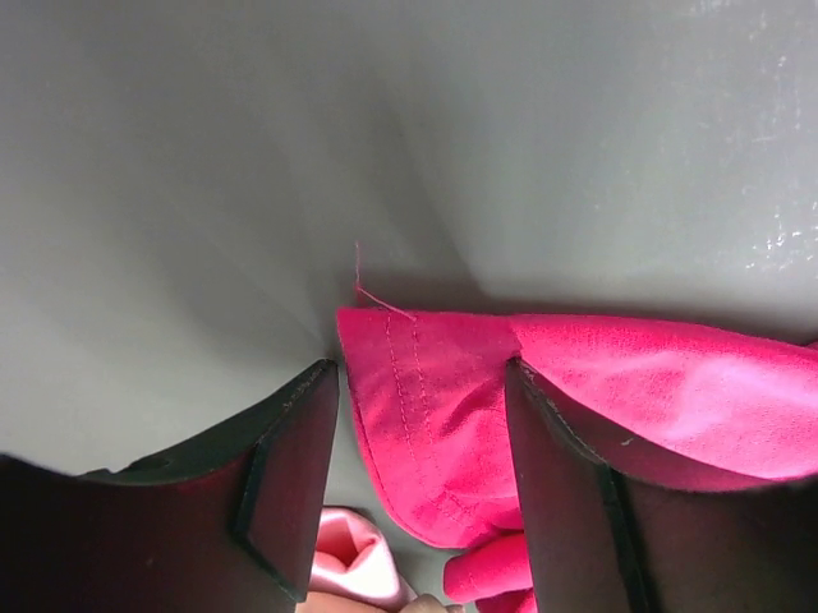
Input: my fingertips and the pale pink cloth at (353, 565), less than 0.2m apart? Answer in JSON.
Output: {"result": true}
